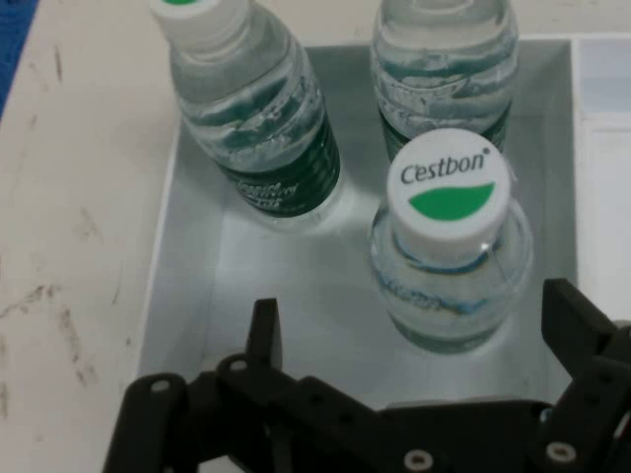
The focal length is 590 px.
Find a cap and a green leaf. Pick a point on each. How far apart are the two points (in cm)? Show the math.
Cap: pixel (450, 176), depth ≈ 16.5 cm
Green leaf: pixel (446, 204), depth ≈ 16.3 cm
Difference in the image plane ≈ 0.8 cm
Depth difference = 16.5 - 16.3 = 0.2 cm
Distance = √(difference in the image plane² + depth difference²) = √(0.8² + 0.2²) = 0.8 cm
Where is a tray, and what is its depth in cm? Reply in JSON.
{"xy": [340, 339], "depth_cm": 33.2}
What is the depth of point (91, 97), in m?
0.42
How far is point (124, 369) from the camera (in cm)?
35.4
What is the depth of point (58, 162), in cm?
40.7
